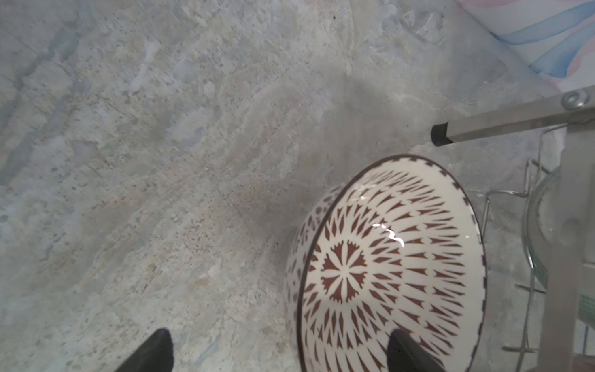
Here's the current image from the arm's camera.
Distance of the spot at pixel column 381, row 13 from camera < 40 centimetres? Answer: Yes.
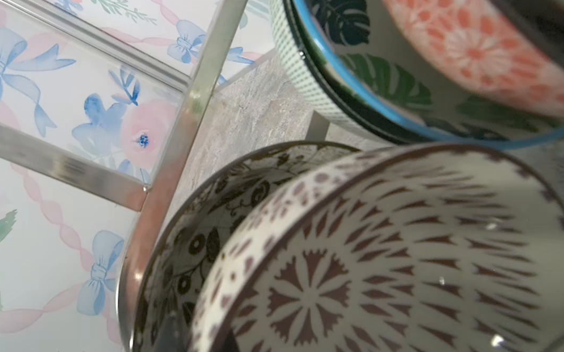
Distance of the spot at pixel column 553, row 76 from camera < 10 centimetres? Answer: Yes.
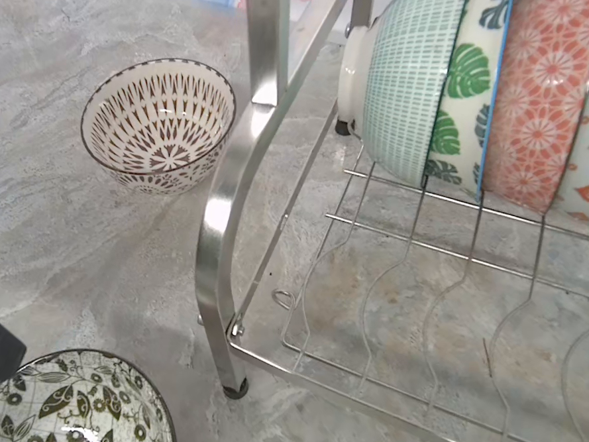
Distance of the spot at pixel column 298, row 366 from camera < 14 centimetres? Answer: No.
